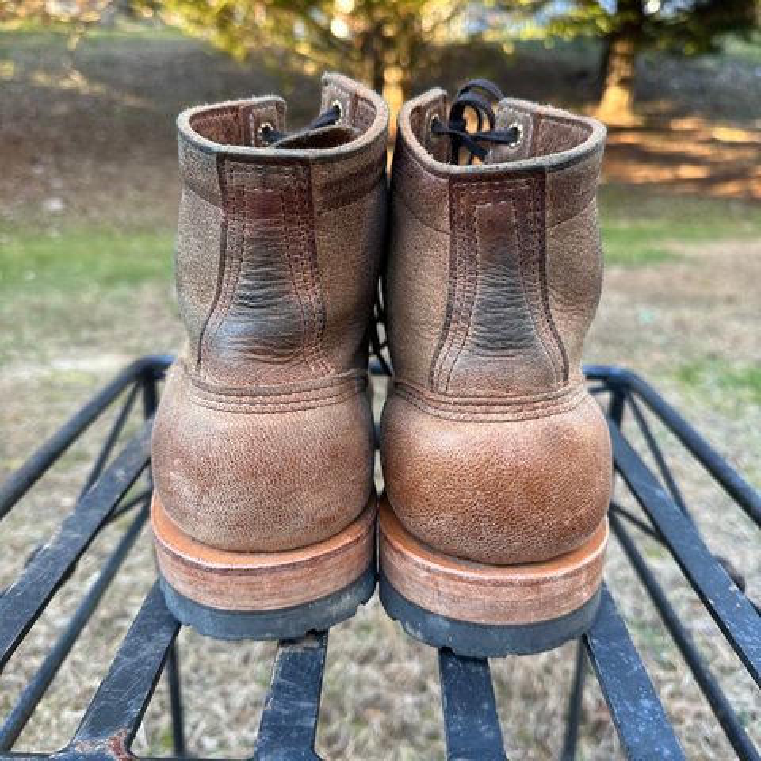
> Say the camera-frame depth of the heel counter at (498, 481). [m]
Approx. 0.428 m
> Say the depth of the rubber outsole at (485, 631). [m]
Approx. 0.441 m
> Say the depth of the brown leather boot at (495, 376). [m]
Approx. 0.429 m
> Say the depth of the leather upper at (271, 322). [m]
Approx. 0.421 m
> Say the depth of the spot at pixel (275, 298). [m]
Approx. 0.420 m
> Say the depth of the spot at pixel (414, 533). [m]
Approx. 0.451 m
